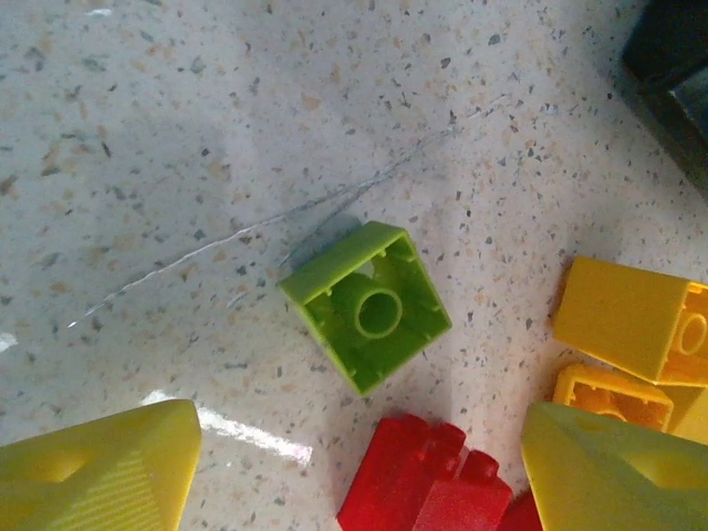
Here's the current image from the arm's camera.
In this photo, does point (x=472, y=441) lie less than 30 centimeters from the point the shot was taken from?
yes

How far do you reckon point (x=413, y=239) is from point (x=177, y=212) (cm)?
6.7 centimeters

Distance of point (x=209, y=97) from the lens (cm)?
10.2 centimeters

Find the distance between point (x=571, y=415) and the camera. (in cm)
8.1 centimeters

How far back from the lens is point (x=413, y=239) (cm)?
13.2 centimeters

